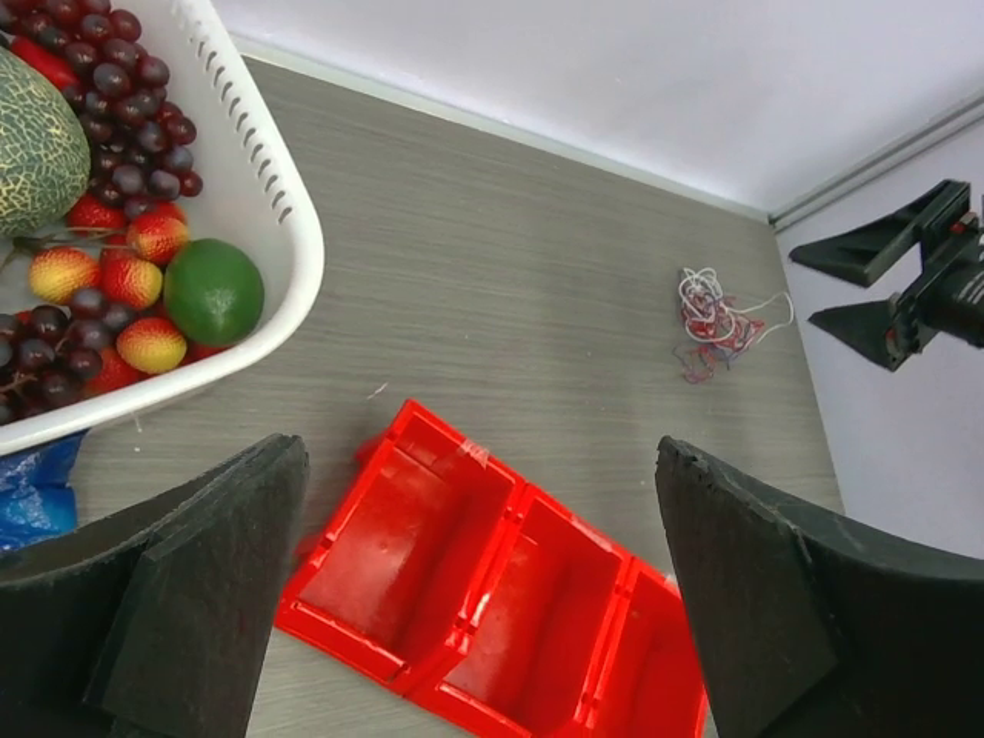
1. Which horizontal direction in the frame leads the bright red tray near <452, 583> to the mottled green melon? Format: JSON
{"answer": "left"}
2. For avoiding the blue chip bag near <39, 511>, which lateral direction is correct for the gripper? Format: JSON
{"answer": "right"}
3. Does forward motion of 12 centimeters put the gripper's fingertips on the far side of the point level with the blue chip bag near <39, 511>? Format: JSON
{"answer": true}
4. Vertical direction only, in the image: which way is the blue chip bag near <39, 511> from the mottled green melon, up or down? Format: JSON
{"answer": "down"}
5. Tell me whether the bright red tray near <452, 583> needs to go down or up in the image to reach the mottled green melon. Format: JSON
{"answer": "up"}
